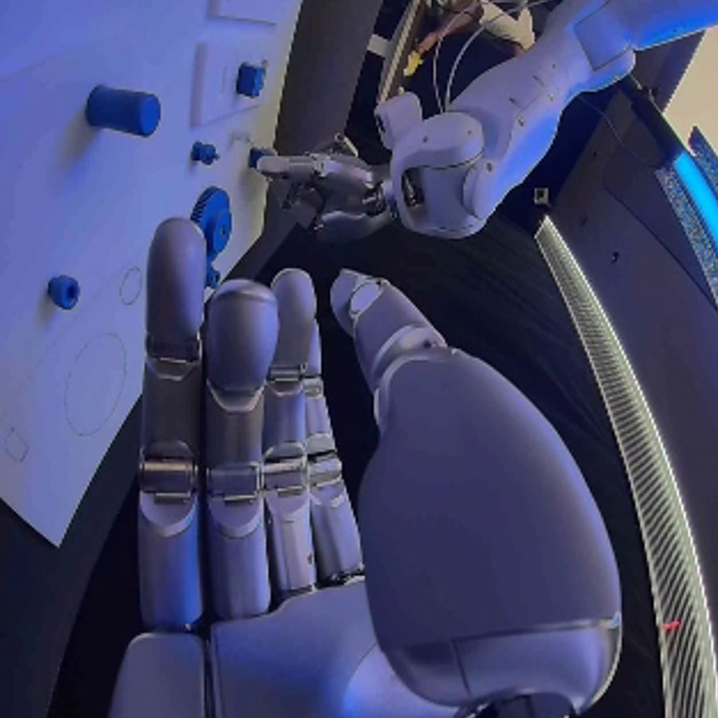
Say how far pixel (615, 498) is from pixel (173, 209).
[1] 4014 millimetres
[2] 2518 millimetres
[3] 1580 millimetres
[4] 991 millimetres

[3]

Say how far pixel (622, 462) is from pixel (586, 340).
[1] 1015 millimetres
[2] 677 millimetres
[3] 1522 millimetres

[2]

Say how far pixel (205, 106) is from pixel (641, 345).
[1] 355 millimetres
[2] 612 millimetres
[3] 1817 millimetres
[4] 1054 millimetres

[3]

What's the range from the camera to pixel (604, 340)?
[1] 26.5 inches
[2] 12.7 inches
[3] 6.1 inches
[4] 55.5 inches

[4]

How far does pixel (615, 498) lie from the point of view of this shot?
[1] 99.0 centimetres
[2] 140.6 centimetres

[1]

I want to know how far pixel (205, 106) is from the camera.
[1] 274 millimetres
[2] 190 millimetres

[2]

